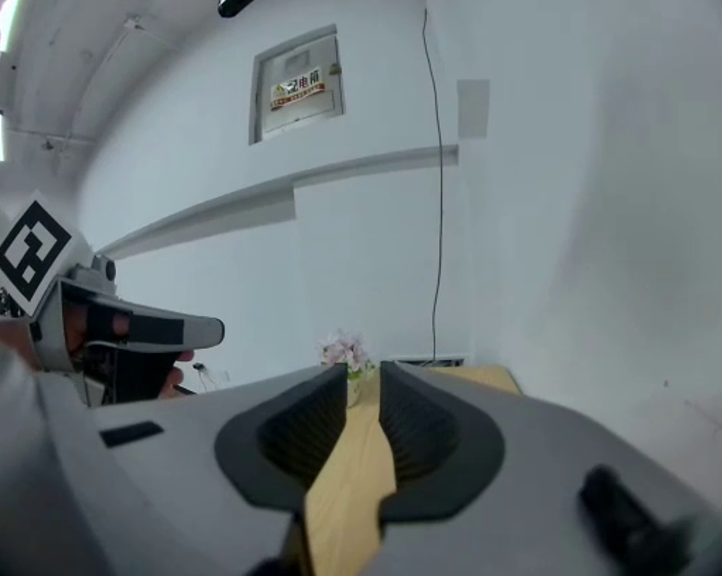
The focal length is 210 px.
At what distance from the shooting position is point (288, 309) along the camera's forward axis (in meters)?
1.060

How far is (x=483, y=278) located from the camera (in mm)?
696

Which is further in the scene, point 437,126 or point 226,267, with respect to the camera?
point 226,267

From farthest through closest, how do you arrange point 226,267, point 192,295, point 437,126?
point 192,295, point 226,267, point 437,126

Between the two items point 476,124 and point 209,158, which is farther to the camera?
point 209,158

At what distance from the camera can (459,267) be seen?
74.1 cm

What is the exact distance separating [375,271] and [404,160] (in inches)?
17.29

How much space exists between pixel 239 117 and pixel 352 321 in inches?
43.75

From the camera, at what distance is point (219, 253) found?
1108mm

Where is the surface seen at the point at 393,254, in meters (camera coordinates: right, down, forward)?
(0.122, -0.123, 0.787)

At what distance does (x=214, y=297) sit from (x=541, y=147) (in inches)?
63.57

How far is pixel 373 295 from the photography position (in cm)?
84.2

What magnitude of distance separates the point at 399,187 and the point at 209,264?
1.179 meters

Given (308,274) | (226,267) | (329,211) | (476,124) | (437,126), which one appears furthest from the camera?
(226,267)

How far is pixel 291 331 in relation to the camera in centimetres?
108.5

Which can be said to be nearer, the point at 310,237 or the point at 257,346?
the point at 310,237

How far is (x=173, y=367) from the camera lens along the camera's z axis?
5.95 inches

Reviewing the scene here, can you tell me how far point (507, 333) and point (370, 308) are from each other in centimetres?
50.6

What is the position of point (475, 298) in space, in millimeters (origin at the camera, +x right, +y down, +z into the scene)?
(414, 46, 728)

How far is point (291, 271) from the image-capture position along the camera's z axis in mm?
1008

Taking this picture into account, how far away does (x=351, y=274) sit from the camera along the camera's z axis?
2.764ft

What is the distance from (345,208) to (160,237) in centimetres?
155.9

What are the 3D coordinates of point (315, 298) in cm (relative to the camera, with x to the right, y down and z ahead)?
(-19.2, 4.7, 90.2)
